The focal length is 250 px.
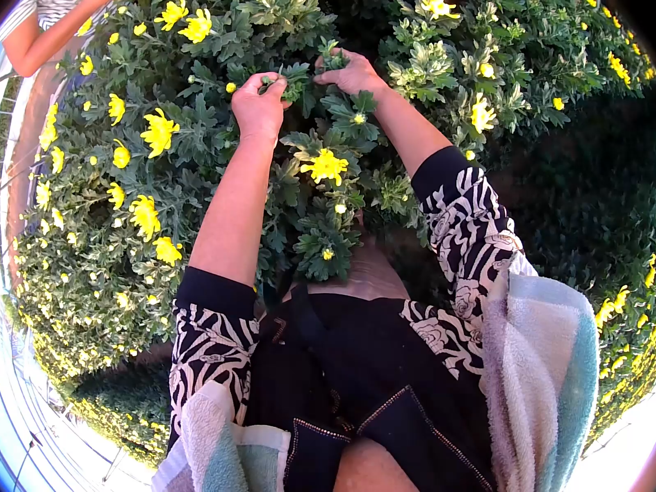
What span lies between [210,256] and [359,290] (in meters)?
0.251

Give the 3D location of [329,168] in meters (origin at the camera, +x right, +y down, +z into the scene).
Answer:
(0.003, -0.098, 0.307)

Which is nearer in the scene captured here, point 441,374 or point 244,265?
point 441,374

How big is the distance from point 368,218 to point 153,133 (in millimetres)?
1015

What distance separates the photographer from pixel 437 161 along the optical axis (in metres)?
0.276

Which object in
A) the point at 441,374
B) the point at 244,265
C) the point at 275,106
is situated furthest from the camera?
the point at 275,106

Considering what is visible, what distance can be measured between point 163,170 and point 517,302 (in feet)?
1.914

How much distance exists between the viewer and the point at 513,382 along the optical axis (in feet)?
0.394

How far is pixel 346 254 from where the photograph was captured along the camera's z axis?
398 millimetres

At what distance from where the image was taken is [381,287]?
44.9 centimetres

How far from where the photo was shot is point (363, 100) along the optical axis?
306mm

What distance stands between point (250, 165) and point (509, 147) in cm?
124.1

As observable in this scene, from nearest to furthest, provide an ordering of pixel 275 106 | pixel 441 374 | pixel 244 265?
pixel 441 374, pixel 244 265, pixel 275 106

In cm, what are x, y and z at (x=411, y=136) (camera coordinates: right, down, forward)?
(11.0, -14.4, 29.9)

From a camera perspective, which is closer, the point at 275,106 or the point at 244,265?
the point at 244,265

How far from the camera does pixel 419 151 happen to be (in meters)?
0.296

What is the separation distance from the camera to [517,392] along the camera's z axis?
115mm

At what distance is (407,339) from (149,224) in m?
0.407

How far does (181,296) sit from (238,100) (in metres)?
0.265

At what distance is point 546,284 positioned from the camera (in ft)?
0.467

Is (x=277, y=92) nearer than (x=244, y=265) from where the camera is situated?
No

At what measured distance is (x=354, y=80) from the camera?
316 millimetres

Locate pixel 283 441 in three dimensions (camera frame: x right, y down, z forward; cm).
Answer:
(-3.3, 15.3, 15.2)
